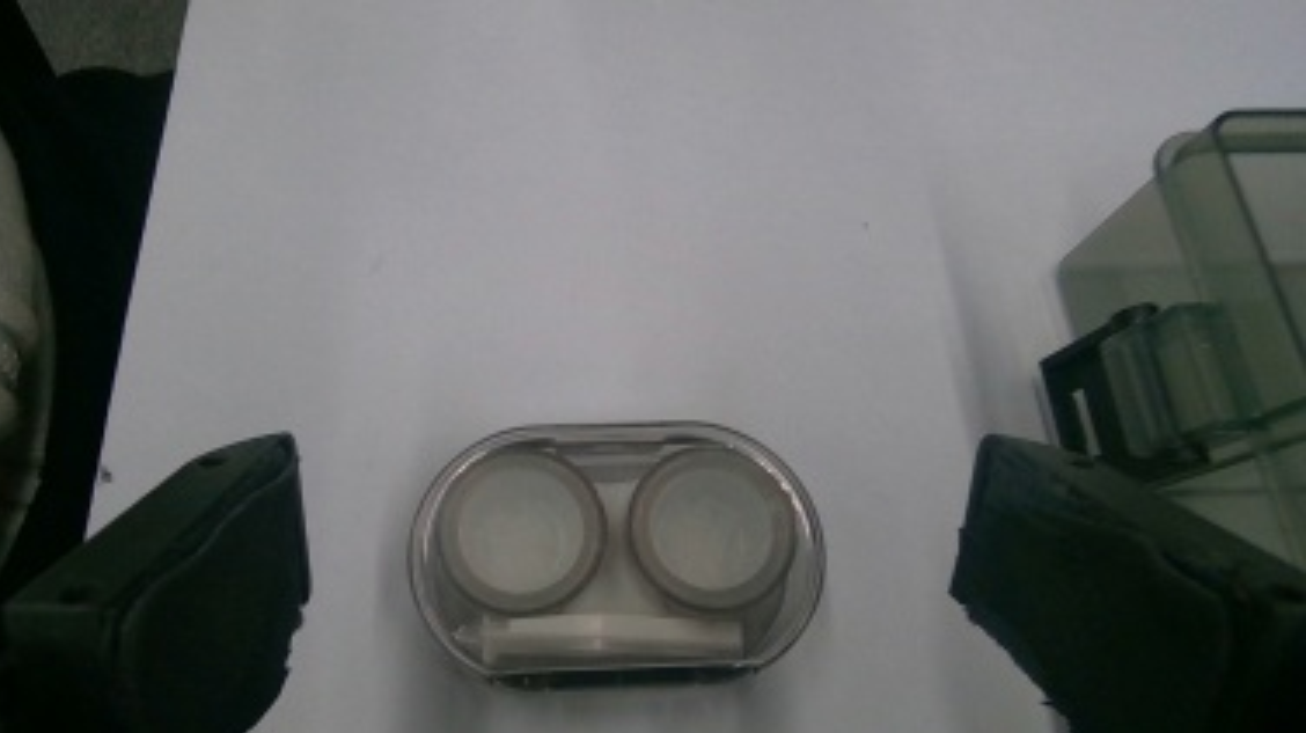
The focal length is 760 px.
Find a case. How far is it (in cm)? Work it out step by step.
Position in the image: (616, 554)
Edge pixels: (612, 426), (620, 676)
Size in the image = √((620 − 612)² + (676 − 426)²) = 250 px
Physical size ≈ 4.0 cm
Depth = focal length × physical size ÷ size in the image = 760 × 4.0 ÷ 250 = 12.2 cm
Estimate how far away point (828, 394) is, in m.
0.145
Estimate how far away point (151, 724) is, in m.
0.062
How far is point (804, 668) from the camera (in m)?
0.128
